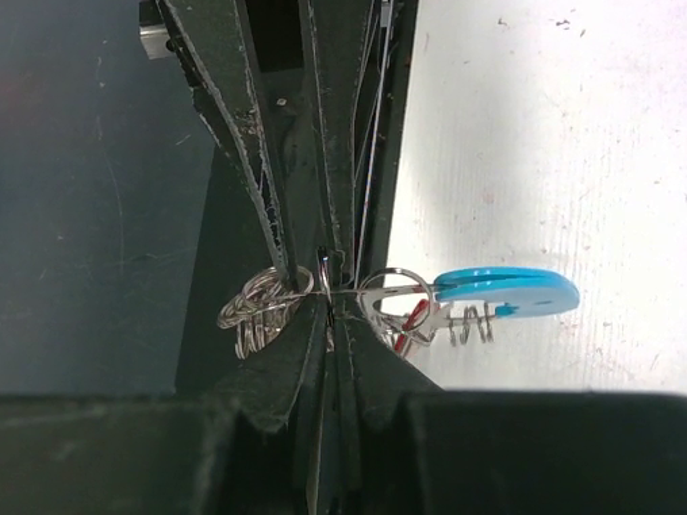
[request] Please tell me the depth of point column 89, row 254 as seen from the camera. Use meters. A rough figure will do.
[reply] 0.47
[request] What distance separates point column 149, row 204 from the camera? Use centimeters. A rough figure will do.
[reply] 46
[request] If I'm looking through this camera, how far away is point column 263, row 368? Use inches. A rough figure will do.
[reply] 4
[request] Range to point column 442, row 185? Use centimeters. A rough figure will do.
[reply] 39
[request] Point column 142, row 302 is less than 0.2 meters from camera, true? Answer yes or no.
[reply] No.
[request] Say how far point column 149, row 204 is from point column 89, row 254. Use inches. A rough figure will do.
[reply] 3
